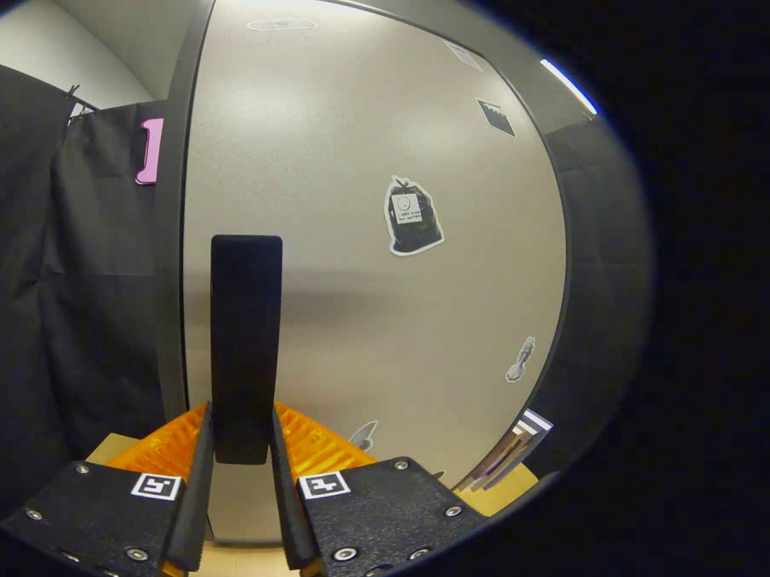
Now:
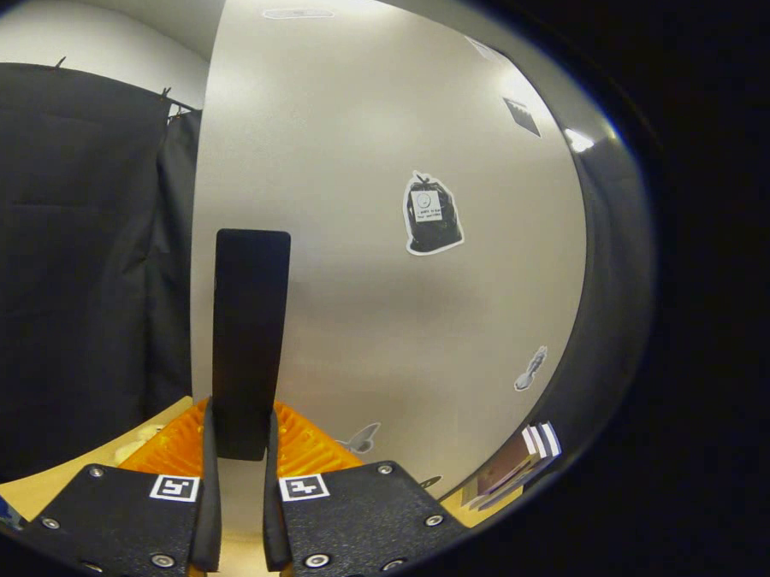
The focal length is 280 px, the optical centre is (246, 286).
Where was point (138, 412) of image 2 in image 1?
[66, 453]
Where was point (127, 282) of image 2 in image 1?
[21, 307]
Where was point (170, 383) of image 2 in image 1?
[89, 418]
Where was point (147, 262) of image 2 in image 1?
[39, 284]
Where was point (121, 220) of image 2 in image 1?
[12, 237]
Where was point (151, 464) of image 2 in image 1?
on the gripper
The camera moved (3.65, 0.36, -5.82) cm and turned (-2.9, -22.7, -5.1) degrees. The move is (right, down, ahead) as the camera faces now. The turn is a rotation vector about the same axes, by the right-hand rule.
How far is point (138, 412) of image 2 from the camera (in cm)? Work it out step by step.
Same point in image 1: (66, 453)
Lens distortion: too large to triangulate
Depth ~ 113.2 cm
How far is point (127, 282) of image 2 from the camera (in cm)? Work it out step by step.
Same point in image 1: (21, 307)
Lens distortion: too large to triangulate
Depth ~ 115.9 cm
